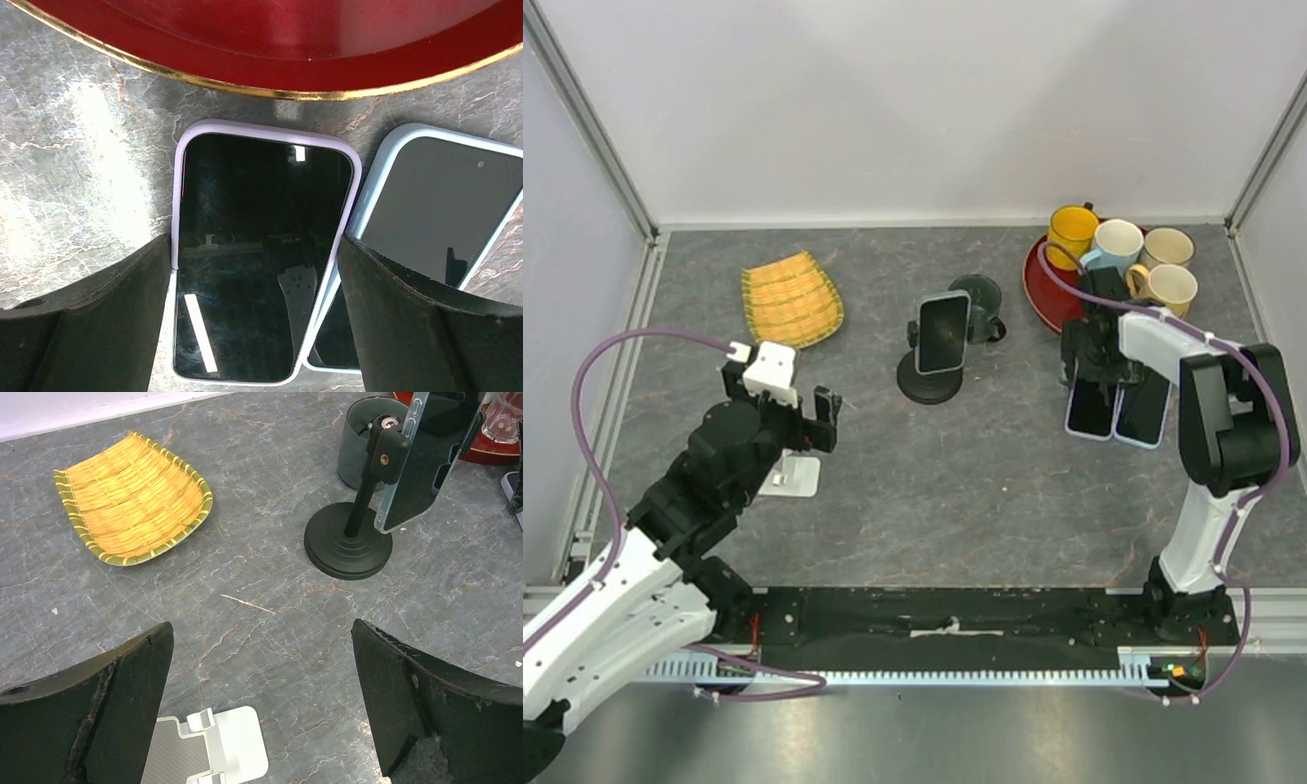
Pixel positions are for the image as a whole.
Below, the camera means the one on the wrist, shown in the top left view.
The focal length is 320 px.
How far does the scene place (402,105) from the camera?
0.135m

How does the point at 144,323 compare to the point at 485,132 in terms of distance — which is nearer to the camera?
the point at 144,323

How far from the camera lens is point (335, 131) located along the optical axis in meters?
0.138

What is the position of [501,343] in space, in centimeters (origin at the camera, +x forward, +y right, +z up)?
(5.1, 3.9, -2.4)

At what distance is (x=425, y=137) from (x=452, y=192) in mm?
33

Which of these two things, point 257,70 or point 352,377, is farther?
point 352,377

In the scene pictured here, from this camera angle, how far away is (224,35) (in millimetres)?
113

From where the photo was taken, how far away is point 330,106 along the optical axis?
0.132 metres

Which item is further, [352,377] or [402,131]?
[352,377]

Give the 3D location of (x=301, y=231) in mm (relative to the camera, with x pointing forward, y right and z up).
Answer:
(143, 19, -16)

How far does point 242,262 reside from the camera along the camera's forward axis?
147 millimetres

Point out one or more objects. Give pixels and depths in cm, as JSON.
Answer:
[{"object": "blue-cased phone", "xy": [433, 212], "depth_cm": 14.9}, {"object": "lilac-cased phone", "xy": [261, 245], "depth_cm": 14.4}]

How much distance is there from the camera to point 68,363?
6.4cm

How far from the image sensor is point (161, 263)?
125 mm

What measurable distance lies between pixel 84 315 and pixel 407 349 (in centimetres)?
7.7

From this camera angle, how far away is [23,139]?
12.4 cm

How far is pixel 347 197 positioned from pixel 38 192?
0.430 ft

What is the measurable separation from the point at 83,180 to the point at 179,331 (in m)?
0.088
